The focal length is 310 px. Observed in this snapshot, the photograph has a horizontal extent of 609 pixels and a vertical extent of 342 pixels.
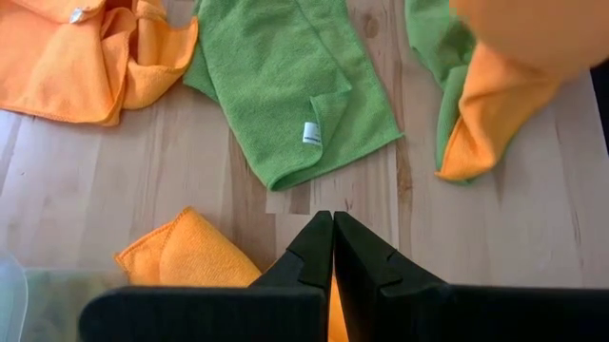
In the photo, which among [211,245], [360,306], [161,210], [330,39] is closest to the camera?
[360,306]

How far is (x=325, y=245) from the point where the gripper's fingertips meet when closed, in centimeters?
3.4

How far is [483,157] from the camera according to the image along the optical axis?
11.16 inches

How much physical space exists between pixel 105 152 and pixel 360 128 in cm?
26.7

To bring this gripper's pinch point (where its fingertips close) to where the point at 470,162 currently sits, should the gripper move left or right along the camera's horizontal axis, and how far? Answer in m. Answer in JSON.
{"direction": "right", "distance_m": 0.144}

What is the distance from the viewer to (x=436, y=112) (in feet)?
1.096

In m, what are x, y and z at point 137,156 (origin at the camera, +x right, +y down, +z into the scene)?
(-0.176, -0.018, 0.318)

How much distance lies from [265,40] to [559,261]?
0.374 meters

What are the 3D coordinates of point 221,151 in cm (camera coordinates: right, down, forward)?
(-8.9, -2.3, 32.0)

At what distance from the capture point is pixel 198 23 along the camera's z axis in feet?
1.089

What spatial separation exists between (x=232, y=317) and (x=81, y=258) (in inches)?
13.35

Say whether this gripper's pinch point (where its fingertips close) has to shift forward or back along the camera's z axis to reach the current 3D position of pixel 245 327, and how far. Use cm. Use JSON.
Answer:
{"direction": "back", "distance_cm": 7.5}

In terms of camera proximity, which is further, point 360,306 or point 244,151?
point 244,151

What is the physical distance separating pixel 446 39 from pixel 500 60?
8.0 cm

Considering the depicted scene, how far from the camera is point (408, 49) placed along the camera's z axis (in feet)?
1.156

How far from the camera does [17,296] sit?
6.03 inches

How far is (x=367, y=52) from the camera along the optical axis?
351 millimetres

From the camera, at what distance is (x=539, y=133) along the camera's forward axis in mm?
330

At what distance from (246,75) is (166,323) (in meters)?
0.319

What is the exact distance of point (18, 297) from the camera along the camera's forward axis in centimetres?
15.3

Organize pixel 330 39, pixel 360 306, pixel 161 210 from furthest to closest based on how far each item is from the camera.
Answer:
pixel 330 39 → pixel 161 210 → pixel 360 306

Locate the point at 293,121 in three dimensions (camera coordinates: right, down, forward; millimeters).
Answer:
(-13, -54, 320)

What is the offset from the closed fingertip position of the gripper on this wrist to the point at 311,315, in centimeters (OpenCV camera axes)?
(-1.0, -0.3, -7.5)

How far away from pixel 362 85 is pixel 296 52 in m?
0.079

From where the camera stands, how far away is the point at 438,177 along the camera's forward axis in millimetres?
317

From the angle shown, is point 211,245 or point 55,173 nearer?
point 211,245
